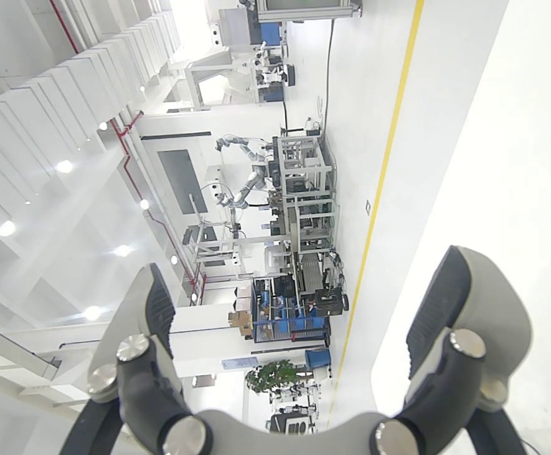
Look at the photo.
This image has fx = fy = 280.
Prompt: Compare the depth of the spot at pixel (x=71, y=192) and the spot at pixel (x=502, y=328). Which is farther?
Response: The spot at pixel (x=71, y=192) is farther.

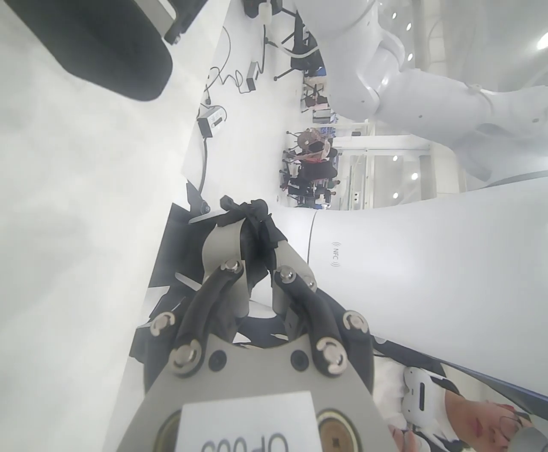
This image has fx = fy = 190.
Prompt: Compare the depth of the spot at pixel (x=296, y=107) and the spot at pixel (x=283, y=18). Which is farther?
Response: The spot at pixel (x=296, y=107) is farther.

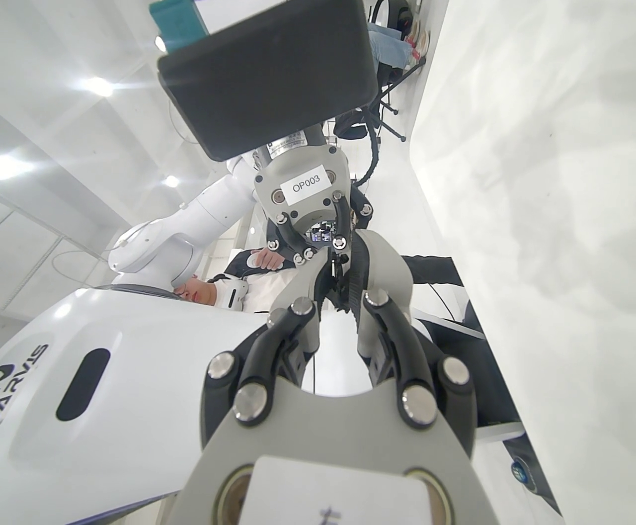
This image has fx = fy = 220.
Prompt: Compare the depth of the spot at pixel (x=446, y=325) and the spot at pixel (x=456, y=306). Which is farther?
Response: The spot at pixel (x=456, y=306) is farther.

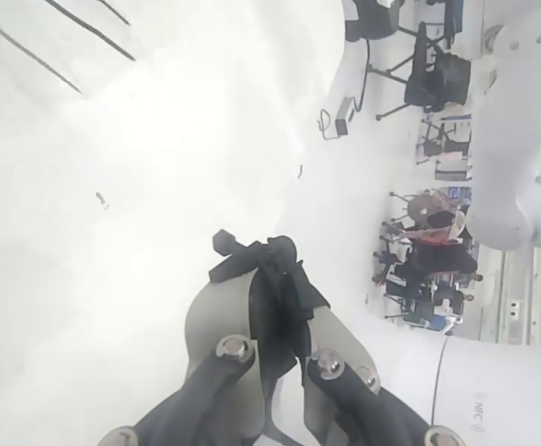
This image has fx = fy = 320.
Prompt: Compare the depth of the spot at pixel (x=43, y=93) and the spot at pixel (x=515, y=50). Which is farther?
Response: The spot at pixel (x=515, y=50) is farther.

